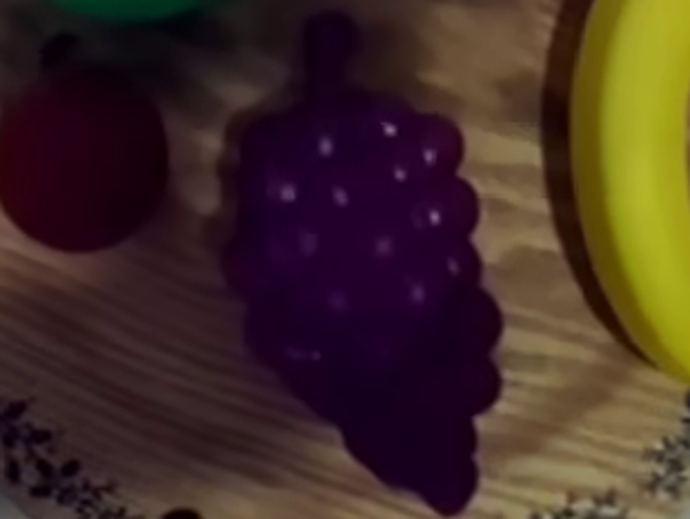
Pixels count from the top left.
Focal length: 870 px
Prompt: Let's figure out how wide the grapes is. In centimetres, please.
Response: Best guess: 6.2 cm.

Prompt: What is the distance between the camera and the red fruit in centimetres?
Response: Roughly 19.3 cm.

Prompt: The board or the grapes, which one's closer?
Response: I'd say the grapes.

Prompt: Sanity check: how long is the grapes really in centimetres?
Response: 12.8 cm or so.

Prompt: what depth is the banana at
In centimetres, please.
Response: Maybe 22.6 cm.

